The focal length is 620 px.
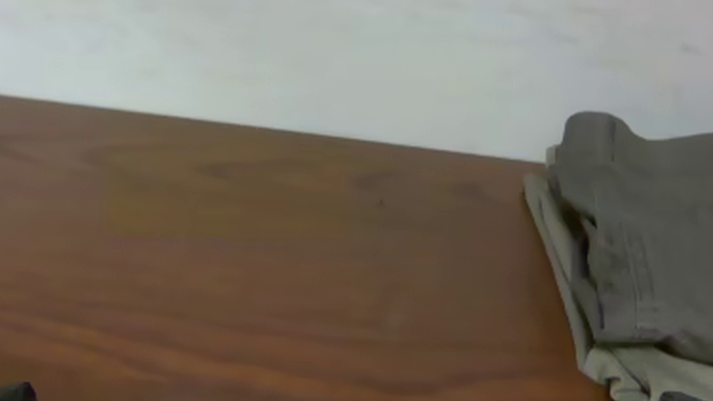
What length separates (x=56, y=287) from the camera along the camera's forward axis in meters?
0.371

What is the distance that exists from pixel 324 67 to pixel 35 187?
0.273m

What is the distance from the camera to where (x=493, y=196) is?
0.541m

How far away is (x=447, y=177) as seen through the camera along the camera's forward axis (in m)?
0.561

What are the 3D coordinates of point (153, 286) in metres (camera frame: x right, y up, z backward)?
(-0.128, -0.054, -0.383)

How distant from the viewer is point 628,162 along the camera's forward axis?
485 mm

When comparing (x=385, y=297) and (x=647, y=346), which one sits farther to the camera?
(x=385, y=297)

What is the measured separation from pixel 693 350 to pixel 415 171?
0.281m

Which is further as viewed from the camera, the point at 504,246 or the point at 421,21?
the point at 421,21

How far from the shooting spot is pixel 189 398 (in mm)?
310

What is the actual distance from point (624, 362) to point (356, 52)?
36.0cm

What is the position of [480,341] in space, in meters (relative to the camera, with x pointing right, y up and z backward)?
(0.075, -0.085, -0.373)

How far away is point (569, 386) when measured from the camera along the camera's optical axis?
34.8 cm

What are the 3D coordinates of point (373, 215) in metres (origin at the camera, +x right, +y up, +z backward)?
(0.013, -0.012, -0.489)

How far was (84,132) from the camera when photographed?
56.4cm

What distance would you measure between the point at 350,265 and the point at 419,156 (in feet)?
0.655

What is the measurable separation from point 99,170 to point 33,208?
73 mm

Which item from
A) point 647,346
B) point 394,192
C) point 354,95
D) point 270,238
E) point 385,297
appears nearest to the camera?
point 647,346

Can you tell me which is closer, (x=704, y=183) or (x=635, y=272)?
(x=635, y=272)

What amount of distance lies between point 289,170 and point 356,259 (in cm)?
14.1

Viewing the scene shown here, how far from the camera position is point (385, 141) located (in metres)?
0.617

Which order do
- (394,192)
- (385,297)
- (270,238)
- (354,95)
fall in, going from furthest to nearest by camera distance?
1. (354,95)
2. (394,192)
3. (270,238)
4. (385,297)

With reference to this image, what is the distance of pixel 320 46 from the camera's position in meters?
0.577
